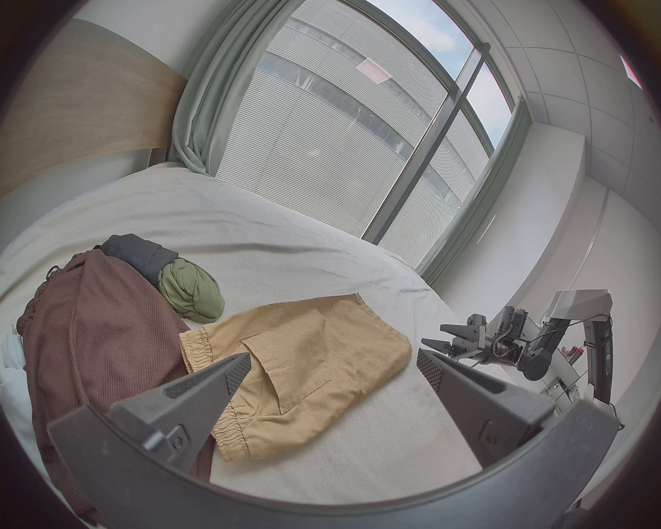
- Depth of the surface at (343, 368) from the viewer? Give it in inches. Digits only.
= 11.4
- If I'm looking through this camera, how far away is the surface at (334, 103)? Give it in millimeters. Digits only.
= 929
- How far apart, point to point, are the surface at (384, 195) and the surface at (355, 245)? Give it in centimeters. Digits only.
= 61.3
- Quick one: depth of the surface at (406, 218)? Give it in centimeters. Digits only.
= 148.8
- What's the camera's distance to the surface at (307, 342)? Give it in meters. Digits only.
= 0.294
